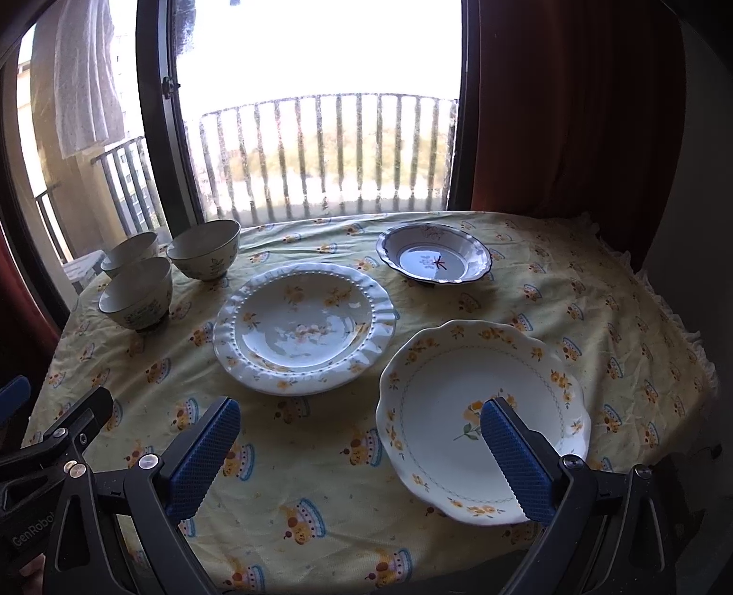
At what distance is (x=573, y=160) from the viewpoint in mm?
472

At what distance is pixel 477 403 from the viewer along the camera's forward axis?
0.260 metres

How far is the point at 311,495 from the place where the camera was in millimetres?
194

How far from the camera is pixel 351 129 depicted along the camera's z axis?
65.1 centimetres

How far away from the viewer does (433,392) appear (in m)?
0.271

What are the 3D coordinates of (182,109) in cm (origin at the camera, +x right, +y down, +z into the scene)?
(-45.1, -48.4, 50.8)

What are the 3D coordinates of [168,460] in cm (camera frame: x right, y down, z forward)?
(-5.7, 4.6, 6.0)

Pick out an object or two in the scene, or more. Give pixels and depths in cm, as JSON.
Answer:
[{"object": "scalloped yellow-flower plate", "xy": [457, 409], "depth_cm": 25.7}, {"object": "ribbed plate", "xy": [305, 324], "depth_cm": 34.0}, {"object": "blue-rimmed dish", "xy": [436, 253], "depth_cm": 46.4}]

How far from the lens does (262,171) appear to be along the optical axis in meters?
0.680

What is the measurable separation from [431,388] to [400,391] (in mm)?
40

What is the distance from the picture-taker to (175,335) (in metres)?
0.325

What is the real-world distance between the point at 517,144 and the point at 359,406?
2.018ft

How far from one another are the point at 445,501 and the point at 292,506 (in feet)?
0.397

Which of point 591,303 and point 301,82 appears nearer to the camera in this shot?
point 591,303

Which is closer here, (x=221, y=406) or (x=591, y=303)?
(x=221, y=406)

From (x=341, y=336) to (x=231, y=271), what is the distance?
9.44 inches

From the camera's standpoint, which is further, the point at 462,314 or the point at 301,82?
the point at 301,82

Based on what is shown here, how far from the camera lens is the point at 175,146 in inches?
20.71
